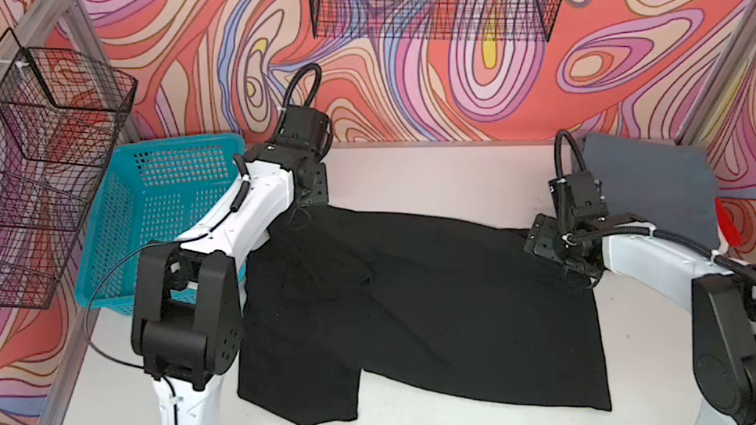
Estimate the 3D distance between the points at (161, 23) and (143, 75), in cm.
12.6
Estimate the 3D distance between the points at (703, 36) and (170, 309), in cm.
106.7
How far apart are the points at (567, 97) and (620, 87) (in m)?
0.106
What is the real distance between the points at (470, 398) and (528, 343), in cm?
13.6
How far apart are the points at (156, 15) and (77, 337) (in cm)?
59.4
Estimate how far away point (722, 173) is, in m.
1.165
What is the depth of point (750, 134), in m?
1.069
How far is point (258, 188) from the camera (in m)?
0.664
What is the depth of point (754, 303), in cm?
55.9
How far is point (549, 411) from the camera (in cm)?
87.4
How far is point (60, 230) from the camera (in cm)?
77.9
